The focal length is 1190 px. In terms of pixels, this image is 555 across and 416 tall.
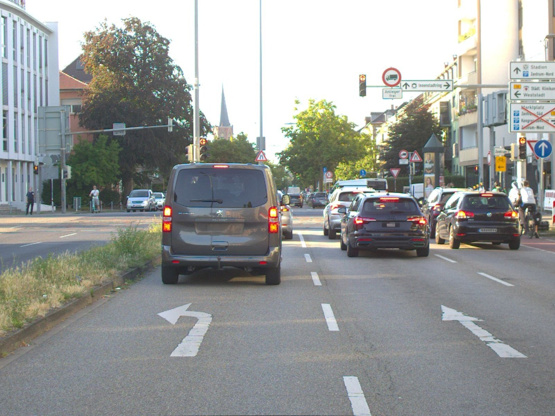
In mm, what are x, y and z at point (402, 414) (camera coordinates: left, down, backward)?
(-853, 1394, -8111)

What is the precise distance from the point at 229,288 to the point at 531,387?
911 centimetres

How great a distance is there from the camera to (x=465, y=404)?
27.8ft

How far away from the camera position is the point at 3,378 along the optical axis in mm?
9467

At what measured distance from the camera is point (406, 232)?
83.6ft

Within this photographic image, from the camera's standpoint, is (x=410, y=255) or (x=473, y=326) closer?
(x=473, y=326)

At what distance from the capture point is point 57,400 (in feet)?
28.1

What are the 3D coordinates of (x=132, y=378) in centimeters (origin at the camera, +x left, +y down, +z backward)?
(115, 135, -941)

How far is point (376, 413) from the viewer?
8.05 meters

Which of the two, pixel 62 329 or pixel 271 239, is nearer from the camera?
pixel 62 329

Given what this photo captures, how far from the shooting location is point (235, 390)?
892 centimetres

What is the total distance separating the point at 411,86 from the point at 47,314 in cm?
3257

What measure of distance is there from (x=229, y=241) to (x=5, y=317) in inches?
262

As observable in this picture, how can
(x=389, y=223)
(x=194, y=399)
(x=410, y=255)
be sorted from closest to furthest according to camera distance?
(x=194, y=399)
(x=389, y=223)
(x=410, y=255)

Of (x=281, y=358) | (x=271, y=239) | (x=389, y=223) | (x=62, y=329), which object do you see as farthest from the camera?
(x=389, y=223)

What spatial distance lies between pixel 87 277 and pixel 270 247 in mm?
2747

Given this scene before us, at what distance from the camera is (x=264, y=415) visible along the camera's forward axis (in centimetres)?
805

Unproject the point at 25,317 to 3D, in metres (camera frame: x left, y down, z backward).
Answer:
(2.53, 1.09, -11.90)

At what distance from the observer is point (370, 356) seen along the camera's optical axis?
35.7 feet

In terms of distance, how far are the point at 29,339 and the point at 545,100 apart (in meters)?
35.1

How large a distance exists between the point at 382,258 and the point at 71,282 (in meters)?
10.7

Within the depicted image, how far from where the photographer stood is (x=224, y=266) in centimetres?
1787

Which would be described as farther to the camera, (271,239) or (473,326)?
(271,239)
